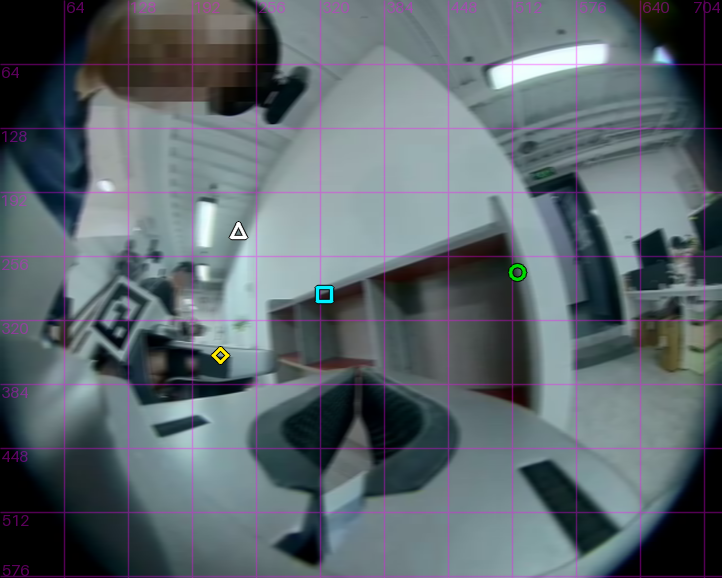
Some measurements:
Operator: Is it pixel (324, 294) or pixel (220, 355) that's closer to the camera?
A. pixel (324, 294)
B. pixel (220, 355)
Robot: B.
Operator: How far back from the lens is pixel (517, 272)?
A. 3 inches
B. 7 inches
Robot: B.
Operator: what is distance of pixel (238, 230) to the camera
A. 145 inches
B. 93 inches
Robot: B.
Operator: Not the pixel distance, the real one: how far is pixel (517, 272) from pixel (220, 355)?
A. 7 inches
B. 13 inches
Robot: B.
